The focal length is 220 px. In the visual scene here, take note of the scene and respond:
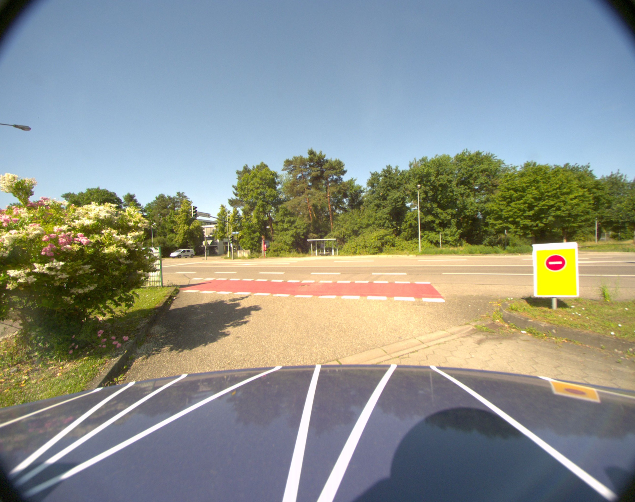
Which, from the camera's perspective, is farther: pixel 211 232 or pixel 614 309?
pixel 211 232

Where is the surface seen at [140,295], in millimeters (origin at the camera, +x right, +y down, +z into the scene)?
(-2857, 678, 3580)

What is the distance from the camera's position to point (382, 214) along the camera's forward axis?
32656mm

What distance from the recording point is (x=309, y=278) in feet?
34.7

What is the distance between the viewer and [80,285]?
2661mm

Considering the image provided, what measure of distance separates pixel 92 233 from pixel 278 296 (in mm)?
4924

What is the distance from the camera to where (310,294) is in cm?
746

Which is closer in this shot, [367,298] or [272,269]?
[367,298]

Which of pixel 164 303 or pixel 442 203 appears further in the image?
pixel 442 203

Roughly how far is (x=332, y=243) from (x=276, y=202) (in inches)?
438

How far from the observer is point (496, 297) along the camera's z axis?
6.13 m

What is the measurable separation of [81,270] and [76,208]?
65.8 metres

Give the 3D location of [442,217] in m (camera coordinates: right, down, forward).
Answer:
(17.55, -5.03, 31.55)

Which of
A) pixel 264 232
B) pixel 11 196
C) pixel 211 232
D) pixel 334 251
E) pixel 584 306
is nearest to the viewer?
pixel 11 196

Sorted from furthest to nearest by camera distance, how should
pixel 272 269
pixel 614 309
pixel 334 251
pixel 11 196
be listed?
pixel 334 251 → pixel 272 269 → pixel 614 309 → pixel 11 196

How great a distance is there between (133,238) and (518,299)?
28.5ft

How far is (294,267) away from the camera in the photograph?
579 inches

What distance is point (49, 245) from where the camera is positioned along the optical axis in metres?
2.61

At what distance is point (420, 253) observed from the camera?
2394 centimetres

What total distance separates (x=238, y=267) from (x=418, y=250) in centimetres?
1919

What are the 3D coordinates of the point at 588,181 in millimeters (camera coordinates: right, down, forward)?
(32485, -8666, 26841)

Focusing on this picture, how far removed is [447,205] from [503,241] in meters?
11.1

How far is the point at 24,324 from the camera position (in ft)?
8.03
